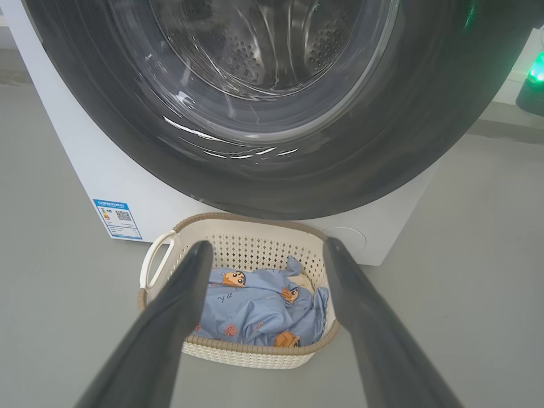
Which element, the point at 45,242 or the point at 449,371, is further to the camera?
the point at 45,242

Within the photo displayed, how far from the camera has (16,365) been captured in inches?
16.77

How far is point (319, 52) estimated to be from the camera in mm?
342

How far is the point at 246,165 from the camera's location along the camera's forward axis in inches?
15.30

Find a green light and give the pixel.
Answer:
(542, 68)

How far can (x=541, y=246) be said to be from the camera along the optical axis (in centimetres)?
68.3

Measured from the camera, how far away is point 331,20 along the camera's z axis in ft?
1.031

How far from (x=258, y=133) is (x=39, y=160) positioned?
0.765 meters

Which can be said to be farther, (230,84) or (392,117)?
(230,84)

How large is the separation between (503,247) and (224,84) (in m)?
0.745

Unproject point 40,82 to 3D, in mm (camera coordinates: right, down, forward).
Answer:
(-309, -163, 364)

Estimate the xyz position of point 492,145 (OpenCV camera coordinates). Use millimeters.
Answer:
(856, -227, 1056)

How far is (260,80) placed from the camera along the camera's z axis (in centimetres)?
38.2

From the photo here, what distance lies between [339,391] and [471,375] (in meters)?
0.230

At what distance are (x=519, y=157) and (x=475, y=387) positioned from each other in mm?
937

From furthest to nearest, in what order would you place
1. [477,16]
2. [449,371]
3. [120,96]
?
[449,371] > [120,96] > [477,16]

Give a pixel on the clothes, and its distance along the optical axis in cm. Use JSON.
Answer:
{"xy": [259, 311], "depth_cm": 40.9}

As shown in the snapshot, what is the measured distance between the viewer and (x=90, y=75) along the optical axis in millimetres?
325

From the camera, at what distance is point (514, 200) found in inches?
31.87
